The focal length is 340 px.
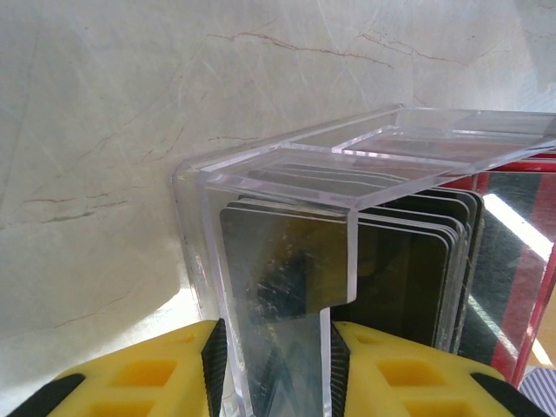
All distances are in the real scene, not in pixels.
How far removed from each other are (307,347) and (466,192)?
0.053 m

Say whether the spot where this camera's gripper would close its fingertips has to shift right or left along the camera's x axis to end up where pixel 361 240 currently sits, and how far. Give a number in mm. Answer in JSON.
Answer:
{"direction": "right", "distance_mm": 19}

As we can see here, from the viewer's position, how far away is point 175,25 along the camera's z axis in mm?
78

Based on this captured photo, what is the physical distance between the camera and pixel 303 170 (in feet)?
0.291

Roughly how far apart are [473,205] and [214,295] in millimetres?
73

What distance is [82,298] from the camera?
8.5 cm

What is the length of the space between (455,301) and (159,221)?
7.7 cm

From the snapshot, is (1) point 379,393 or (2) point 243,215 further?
(2) point 243,215

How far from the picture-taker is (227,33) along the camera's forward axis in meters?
0.085

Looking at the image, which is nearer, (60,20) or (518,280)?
(60,20)

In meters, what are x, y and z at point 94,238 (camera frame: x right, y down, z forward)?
(-0.043, 0.007, 0.082)

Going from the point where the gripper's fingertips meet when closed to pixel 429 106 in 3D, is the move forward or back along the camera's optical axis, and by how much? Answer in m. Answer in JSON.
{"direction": "forward", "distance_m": 0.054}

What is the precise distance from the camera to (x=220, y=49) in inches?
3.37

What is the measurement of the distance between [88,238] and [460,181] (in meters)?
0.092

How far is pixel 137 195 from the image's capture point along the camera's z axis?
0.085 metres

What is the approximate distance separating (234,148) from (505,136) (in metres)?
0.079

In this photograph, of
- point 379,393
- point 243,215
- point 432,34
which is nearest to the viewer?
point 379,393

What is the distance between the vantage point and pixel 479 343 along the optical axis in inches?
4.08

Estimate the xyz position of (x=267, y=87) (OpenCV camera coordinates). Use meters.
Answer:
(-0.002, -0.035, 0.097)

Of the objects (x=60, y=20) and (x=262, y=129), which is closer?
(x=60, y=20)

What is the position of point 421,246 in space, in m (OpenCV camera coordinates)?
(0.030, 0.007, 0.069)

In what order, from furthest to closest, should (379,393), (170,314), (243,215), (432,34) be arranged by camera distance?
(432,34), (170,314), (243,215), (379,393)

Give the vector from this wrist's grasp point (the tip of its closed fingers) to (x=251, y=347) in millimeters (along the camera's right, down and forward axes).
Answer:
(-7, 4, 5)

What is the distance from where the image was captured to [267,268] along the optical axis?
83 millimetres

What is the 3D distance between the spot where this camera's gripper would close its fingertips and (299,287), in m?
0.022

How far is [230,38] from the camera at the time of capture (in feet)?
0.284

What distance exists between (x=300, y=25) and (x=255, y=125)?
31mm
